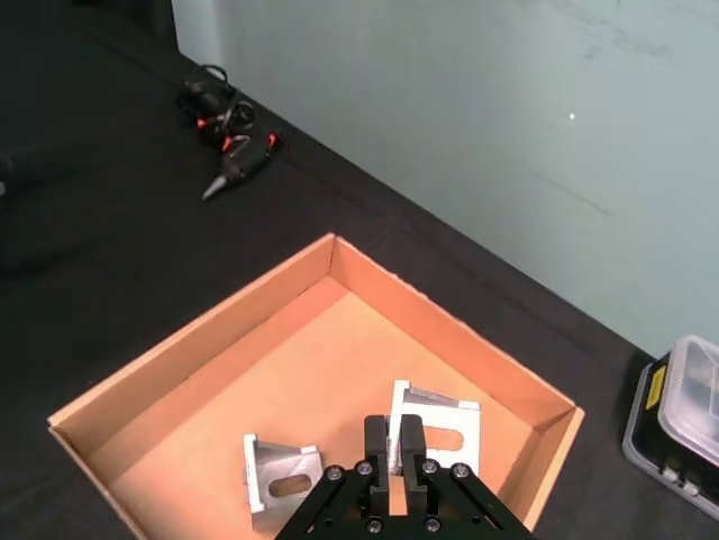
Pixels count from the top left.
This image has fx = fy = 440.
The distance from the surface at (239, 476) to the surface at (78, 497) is 77 millimetres.
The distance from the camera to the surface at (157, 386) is 246 millimetres.
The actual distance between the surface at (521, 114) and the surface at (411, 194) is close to 245 millimetres.
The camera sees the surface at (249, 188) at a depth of 400 millimetres.
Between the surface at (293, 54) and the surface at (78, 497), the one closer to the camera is the surface at (78, 497).
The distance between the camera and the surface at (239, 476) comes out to 234 millimetres.
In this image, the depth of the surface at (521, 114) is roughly 588 millimetres.
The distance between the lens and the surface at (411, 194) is 787 millimetres.
